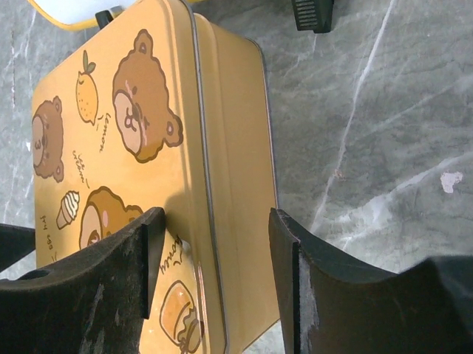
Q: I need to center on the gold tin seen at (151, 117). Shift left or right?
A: left
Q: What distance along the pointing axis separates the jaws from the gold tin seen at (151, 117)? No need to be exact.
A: 0.04 m
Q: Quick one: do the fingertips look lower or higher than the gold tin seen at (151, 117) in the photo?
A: lower
